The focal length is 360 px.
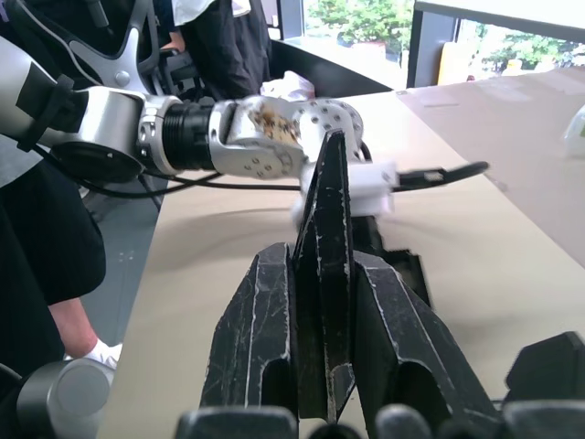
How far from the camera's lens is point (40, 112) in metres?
0.269

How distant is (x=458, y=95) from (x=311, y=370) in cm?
63.0

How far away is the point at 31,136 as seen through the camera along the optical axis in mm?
269

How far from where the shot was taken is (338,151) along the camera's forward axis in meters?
0.084

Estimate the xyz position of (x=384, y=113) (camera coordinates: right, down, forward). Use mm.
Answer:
(144, -158, 562)

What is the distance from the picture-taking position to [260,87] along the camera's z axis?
150.6cm

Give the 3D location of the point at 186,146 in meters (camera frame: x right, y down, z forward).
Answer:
(-0.087, -0.055, 0.289)

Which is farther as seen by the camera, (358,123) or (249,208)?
(249,208)

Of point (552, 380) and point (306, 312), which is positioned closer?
point (306, 312)

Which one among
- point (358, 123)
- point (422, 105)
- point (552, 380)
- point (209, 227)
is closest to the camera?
point (552, 380)

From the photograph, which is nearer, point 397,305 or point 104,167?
point 397,305

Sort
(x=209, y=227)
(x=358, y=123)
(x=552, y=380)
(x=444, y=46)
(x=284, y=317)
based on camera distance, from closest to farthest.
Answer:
(x=284, y=317) → (x=552, y=380) → (x=358, y=123) → (x=209, y=227) → (x=444, y=46)

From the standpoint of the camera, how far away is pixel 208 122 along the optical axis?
283 millimetres

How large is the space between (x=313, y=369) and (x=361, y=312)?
0.019 meters

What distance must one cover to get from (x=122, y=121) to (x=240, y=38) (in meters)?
1.231

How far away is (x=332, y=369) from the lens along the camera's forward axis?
8.0 cm

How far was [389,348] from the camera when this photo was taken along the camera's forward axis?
6.0 cm

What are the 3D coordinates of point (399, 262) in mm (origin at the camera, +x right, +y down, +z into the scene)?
(68, 31, 228)

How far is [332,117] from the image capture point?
0.274 metres

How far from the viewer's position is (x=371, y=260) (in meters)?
0.083

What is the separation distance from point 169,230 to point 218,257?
0.248 feet

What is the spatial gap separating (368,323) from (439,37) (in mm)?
1186

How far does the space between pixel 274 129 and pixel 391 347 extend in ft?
0.758
